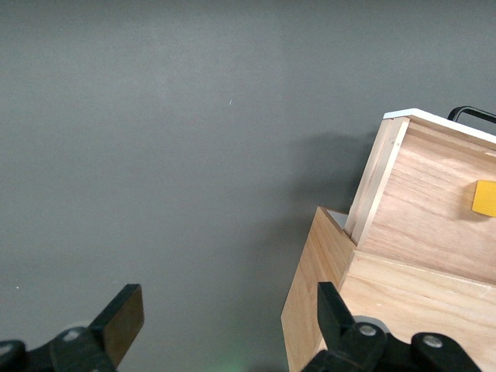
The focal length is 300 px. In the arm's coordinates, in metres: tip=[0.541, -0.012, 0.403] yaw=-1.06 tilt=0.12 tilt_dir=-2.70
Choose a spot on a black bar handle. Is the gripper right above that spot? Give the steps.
Black bar handle: pixel (484, 115)
Spot straight below the gripper: (246, 176)
Offset right in the picture ≈ 0.334 m
Offset up in the picture ≈ 0.103 m
Picture right, in the arm's axes = (cos(yaw), sin(yaw)) = (cos(-1.06), sin(-1.06)) = (0.489, -0.872)
Picture up, in the arm's axes = (-sin(yaw), cos(yaw)) = (0.872, 0.489)
Move = offset right × picture right + offset up × picture up = 0.334 × (0.489, -0.872) + 0.103 × (0.872, 0.489) = (0.253, -0.241) m
Goal = tip + move = (0.541, -0.012) + (0.253, -0.241) = (0.794, -0.253) m
Distance to move = √(0.253² + (-0.241)²) = 0.349 m
Lined up (within 0.02 m)? 0.349 ≥ 0.02, so no
